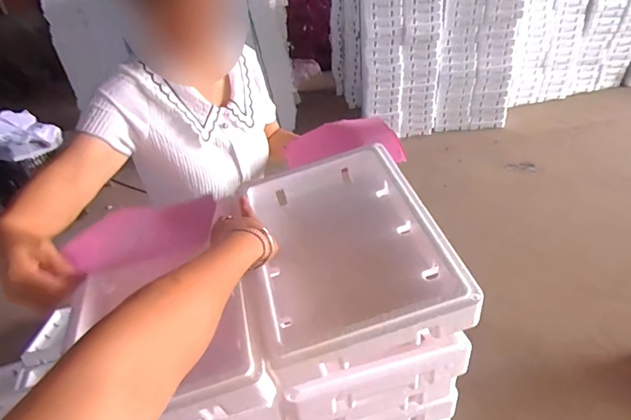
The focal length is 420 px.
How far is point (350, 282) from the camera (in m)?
0.562
